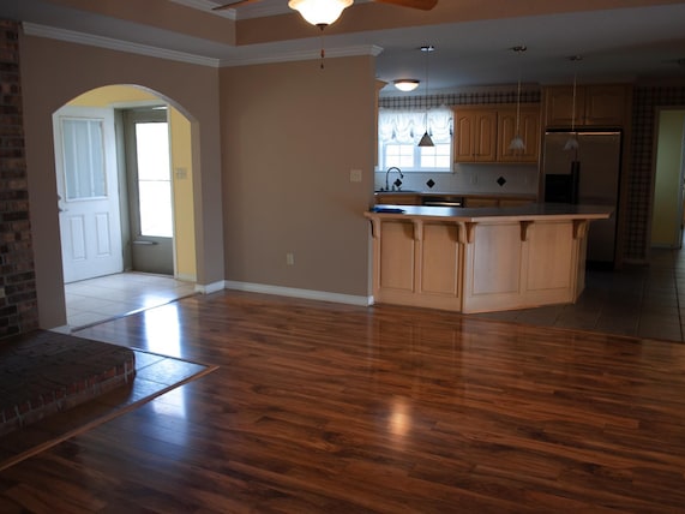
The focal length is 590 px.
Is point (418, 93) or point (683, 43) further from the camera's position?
point (418, 93)

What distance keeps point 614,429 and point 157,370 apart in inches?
113

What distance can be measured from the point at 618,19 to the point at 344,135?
8.13ft

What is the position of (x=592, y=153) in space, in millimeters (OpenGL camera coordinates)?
(3191, 1326, -7498)

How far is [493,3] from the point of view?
4.34m

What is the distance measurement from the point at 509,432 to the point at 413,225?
2752 millimetres

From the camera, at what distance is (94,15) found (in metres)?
4.10

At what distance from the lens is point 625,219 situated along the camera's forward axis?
7844mm

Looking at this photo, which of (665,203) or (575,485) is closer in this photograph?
(575,485)

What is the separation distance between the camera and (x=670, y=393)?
3.61m

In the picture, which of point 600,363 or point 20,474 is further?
point 600,363

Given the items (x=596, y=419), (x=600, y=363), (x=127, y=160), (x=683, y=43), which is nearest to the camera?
(x=596, y=419)

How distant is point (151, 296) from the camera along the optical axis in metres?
6.19

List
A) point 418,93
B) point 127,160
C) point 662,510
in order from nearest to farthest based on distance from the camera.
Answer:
point 662,510, point 127,160, point 418,93

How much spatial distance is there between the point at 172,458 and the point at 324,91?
389cm

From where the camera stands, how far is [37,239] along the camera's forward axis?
4535 millimetres

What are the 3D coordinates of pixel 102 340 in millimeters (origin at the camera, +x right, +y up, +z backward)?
(-1911, -665, -4686)

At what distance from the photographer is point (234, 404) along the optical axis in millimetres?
3481

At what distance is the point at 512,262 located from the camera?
18.2 feet

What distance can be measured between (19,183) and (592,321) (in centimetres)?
480

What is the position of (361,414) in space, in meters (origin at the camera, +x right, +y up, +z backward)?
(0.11, -0.89, -3.32)

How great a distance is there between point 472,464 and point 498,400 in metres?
0.80

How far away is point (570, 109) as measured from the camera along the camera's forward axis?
7.68 metres
